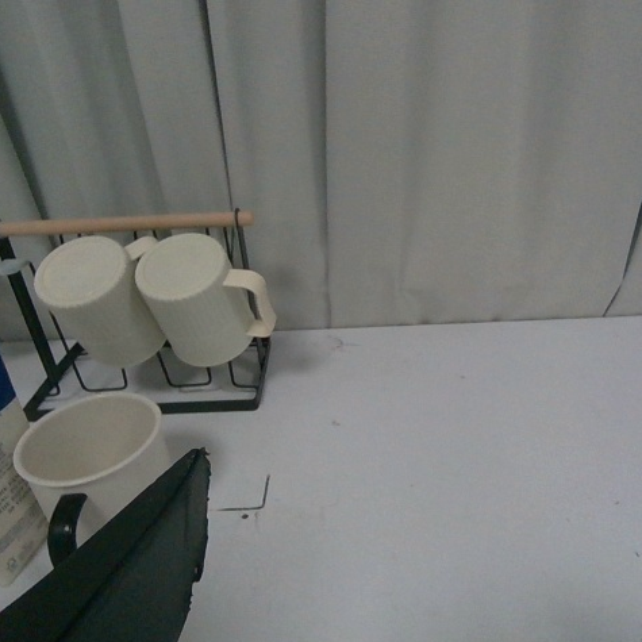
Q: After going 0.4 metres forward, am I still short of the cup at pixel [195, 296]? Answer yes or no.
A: no
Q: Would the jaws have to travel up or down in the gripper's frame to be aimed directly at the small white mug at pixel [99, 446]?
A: down
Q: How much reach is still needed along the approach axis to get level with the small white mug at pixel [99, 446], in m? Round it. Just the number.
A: 0.23
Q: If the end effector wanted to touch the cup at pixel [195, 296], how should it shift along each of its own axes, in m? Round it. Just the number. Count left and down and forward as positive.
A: 0.14, 0.12, 0.30
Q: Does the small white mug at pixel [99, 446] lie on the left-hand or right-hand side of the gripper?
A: left
